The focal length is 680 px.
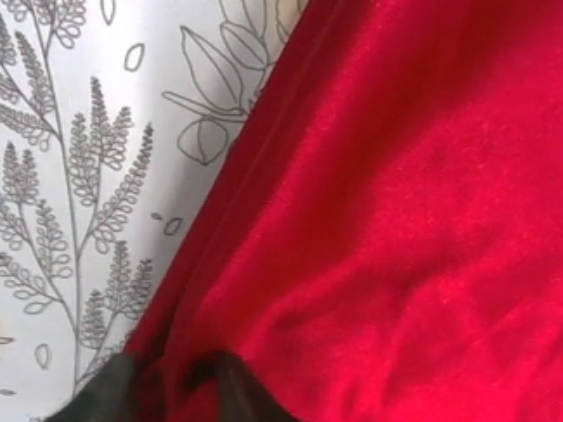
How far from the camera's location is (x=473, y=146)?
0.136m

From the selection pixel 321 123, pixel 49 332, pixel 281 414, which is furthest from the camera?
pixel 49 332

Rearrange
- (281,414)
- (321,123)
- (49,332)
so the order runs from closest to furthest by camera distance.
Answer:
1. (281,414)
2. (321,123)
3. (49,332)

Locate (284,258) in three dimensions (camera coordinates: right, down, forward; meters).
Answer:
(0.000, 0.010, 0.136)

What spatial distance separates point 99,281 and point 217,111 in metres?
0.045

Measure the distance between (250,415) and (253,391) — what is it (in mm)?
12

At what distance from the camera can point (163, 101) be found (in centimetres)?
13.3

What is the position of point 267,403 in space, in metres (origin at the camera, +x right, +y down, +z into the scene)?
(-0.002, 0.031, 0.109)

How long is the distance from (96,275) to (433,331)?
7.3cm

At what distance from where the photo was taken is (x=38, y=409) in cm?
15.4

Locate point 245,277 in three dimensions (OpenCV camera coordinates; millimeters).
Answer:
(-7, 13, 135)

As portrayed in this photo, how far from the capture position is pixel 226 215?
0.134 m

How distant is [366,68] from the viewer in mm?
125

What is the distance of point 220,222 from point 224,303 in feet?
0.054

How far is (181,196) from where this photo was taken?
139mm

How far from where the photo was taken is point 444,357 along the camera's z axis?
15.1 cm

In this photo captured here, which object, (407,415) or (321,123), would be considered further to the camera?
(407,415)

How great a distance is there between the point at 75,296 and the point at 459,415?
91 millimetres

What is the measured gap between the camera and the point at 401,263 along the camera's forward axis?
14.3cm

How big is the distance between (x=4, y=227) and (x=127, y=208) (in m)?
0.027

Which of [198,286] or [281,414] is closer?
[281,414]

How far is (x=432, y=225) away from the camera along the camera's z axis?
0.141m

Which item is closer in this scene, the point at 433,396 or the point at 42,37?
the point at 42,37
